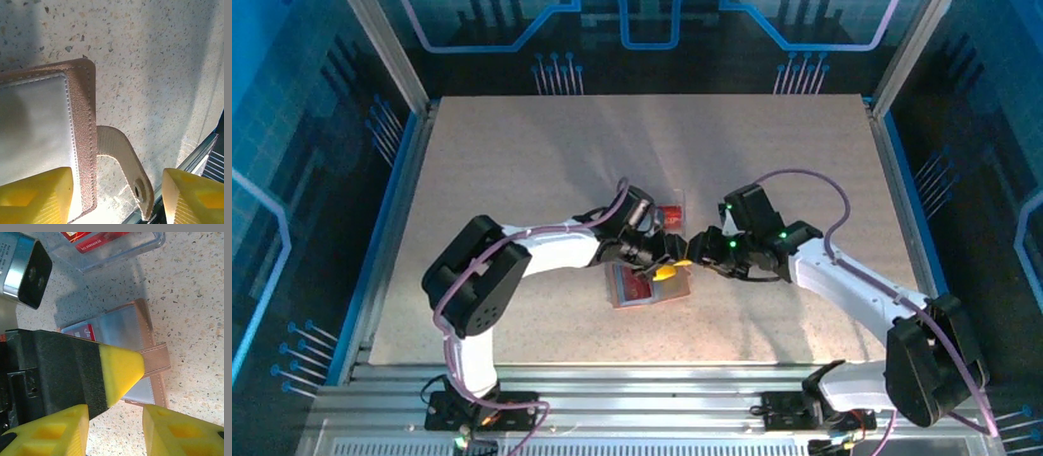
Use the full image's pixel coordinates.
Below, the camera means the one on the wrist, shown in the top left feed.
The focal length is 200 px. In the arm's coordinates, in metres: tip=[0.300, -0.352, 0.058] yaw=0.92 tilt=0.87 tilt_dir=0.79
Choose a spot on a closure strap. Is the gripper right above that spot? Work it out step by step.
Closure strap: at (122, 158)
Where the gripper would land: (86, 156)
Offset right in the image ~ 0.014 m
Offset up in the image ~ -0.005 m
Image right, in the arm's axes = (cos(yaw), sin(yaw)) = (cos(0.92), sin(0.92)) = (0.606, 0.796)
Image up, in the arm's axes = (-sin(yaw), cos(yaw)) = (-0.796, 0.606)
Move = offset right * image right + offset up * image up = 0.014 * (0.606, 0.796) + (-0.005) * (-0.796, 0.606) = (0.012, 0.008) m
Target = tip + move = (0.300, -0.352) + (0.012, 0.008) = (0.312, -0.344) m
Length of the move = sqrt(0.012**2 + 0.008**2) = 0.014 m
Lined up (within 0.02 m)? 0.014 < 0.02, so yes
